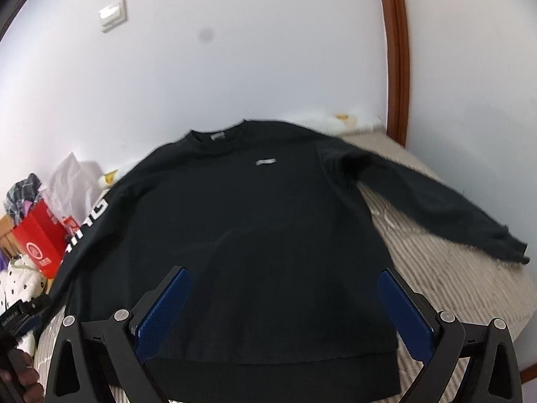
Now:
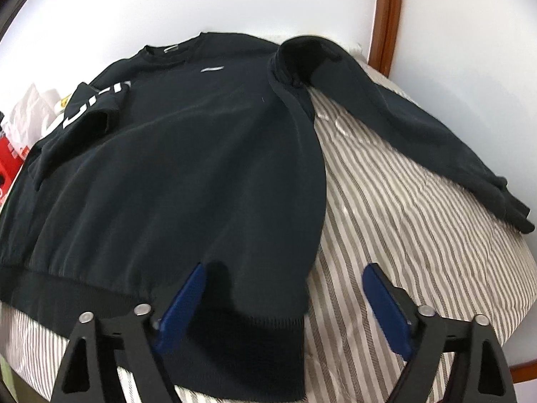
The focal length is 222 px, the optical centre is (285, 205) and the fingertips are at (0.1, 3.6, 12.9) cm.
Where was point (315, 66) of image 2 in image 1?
[363, 168]
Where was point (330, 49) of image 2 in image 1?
[378, 161]
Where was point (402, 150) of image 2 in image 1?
[432, 229]
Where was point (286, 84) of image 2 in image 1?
[343, 186]
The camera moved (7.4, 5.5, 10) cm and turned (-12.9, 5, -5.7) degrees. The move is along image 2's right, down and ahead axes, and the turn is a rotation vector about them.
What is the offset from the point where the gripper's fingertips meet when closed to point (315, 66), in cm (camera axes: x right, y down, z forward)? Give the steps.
Match in image 1: (363, 168)
Lens distortion: too large to triangulate
Depth ≈ 25.6 cm
Right of the camera ≈ 4.2 cm
Down from the camera ≈ -18.8 cm
Offset = (right, down, depth) - fingertips = (4.2, -18.8, 25.6) - (0.1, 3.6, 12.9) = (4.1, -22.4, 12.7) cm
Between the fingers? no
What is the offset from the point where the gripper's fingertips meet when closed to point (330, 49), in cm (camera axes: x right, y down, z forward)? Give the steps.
Match in image 1: (378, 161)
Lens distortion: too large to triangulate
Depth ≈ 21.2 cm
Right of the camera ≈ 5.4 cm
Down from the camera ≈ -18.5 cm
Offset = (right, down, depth) - fingertips = (5.4, -18.5, 21.2) - (0.1, 3.6, 12.9) = (5.3, -22.1, 8.3) cm
Between the fingers? no
